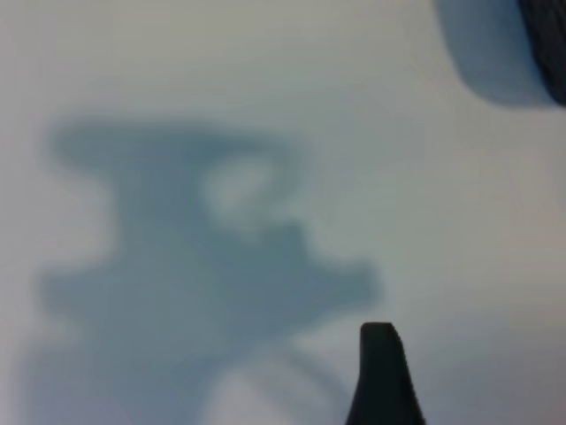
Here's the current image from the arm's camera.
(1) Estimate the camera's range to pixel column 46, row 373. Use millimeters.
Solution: 234 mm
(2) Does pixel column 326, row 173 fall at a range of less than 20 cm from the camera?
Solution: no
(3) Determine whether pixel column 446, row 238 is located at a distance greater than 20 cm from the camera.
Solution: yes
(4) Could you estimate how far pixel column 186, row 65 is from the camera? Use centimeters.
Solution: 26.9 cm
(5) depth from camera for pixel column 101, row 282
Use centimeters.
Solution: 24.3 cm
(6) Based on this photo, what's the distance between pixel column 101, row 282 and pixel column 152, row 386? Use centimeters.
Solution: 6.0 cm
